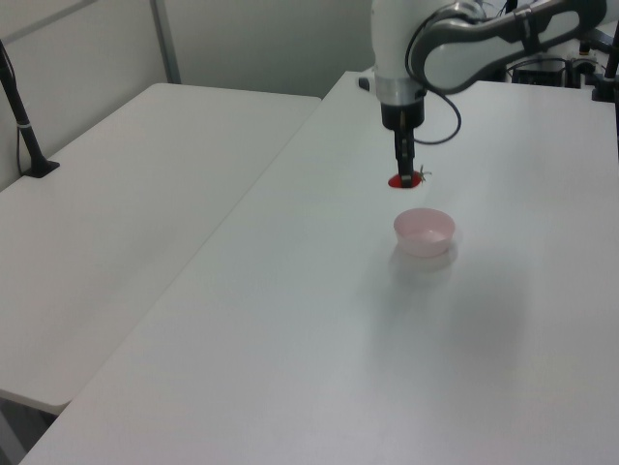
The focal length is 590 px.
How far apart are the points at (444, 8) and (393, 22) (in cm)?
7.9
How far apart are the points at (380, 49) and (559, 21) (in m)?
0.267
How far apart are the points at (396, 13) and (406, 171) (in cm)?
28.1
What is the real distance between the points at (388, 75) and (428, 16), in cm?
10.6
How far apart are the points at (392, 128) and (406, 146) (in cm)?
4.1
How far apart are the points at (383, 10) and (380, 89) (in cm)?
13.4
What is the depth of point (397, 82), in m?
0.954
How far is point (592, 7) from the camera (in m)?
0.762
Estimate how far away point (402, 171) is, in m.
1.055
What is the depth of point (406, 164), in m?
1.031
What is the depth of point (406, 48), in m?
0.917
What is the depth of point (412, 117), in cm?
100.2
